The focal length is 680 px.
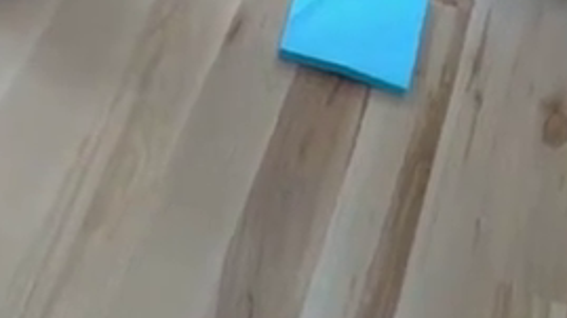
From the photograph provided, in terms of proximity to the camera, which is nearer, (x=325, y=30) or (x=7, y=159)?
(x=7, y=159)

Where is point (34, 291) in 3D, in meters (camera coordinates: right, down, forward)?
(-0.116, 0.062, 0.313)

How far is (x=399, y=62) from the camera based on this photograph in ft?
1.325

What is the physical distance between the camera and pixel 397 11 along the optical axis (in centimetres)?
42.1

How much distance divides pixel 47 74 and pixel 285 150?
0.132 m

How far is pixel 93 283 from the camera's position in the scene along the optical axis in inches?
12.59

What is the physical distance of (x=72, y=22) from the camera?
0.386 m

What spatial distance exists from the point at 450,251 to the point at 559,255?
0.211 feet

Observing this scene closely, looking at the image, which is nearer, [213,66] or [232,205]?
[232,205]

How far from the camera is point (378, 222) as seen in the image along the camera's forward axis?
0.362 m

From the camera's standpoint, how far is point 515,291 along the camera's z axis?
0.357 metres

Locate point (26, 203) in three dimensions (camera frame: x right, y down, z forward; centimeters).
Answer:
(-12.6, 2.2, 33.3)

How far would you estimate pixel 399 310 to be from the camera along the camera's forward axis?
13.41 inches

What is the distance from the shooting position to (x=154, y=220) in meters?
0.341

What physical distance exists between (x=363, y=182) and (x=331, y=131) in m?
0.034

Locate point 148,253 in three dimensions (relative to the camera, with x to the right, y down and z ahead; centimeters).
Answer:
(-6.6, 4.7, 33.1)

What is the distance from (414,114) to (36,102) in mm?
206

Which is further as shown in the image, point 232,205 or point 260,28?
point 260,28

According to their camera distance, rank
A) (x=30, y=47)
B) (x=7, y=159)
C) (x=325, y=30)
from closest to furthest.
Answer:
(x=7, y=159) < (x=30, y=47) < (x=325, y=30)

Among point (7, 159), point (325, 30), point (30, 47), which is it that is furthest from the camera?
point (325, 30)

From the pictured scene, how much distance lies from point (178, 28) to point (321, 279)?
0.165 metres

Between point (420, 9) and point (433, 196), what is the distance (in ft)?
0.394

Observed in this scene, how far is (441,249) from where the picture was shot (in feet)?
1.183
